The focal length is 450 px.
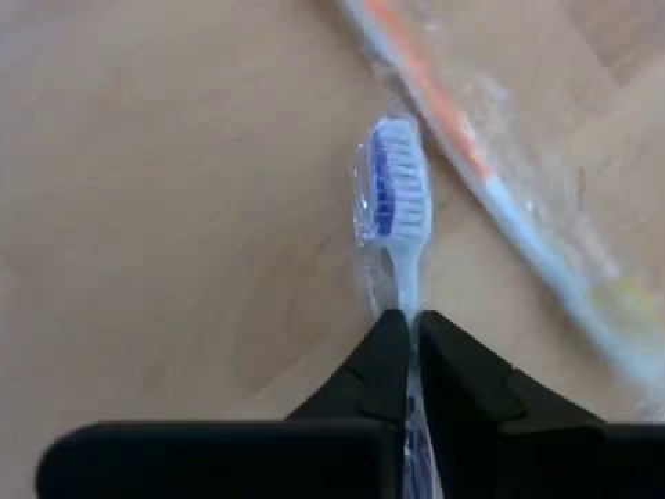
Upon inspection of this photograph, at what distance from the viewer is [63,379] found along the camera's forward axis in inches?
3.52

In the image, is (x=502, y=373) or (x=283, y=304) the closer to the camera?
(x=502, y=373)

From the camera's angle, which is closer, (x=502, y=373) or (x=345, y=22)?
(x=502, y=373)

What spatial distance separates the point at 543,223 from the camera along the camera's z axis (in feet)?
0.324

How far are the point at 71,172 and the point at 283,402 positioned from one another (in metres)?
0.062

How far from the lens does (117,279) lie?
0.090m

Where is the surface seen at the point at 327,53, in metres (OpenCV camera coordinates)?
(-0.001, -0.041, 0.094)

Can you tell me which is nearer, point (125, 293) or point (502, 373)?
point (502, 373)

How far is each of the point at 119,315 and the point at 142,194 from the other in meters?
0.024

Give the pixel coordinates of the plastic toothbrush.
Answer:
(392, 208)

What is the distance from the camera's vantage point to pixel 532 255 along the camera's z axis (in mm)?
98

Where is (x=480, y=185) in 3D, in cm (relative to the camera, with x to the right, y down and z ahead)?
(3.3, -1.4, 9.8)

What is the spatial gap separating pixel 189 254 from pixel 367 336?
0.129ft

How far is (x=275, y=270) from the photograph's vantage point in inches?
3.67

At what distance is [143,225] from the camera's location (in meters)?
0.091

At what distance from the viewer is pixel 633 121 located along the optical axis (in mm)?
101

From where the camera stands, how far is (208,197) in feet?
0.301

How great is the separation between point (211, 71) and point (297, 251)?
4.0cm
